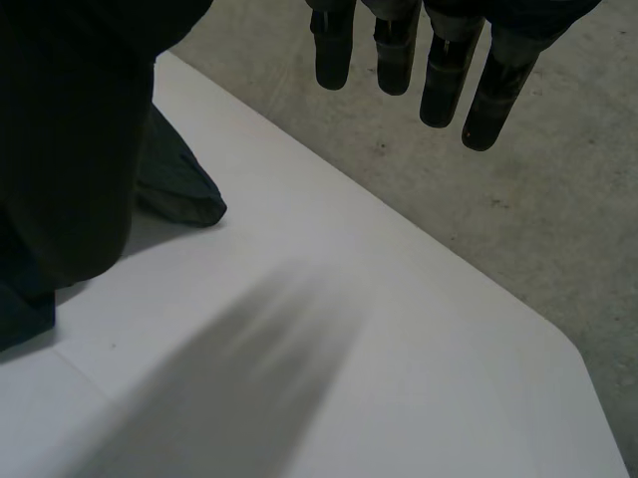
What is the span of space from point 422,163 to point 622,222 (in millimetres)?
298

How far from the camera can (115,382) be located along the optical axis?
0.698 feet

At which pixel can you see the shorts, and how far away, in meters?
[180,190], 0.315 meters

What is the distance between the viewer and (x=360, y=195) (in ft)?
2.121

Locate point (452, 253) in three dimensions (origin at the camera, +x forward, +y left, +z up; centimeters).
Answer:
(65.5, -22.8, -3.0)

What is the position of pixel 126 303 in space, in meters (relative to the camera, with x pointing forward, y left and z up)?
(0.255, 0.123, -0.044)

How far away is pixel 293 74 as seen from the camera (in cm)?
67.3

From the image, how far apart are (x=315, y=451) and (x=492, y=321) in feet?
1.237

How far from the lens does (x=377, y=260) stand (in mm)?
487

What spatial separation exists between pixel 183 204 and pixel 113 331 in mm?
124

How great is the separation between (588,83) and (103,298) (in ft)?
2.058

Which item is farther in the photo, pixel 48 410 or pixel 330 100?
pixel 330 100

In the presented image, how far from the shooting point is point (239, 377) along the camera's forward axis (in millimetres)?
254

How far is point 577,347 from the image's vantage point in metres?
0.643

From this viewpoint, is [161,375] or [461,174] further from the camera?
[461,174]

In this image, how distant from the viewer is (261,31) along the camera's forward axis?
2.198 feet

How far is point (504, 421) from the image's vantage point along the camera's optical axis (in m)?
0.366

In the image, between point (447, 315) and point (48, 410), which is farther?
point (447, 315)
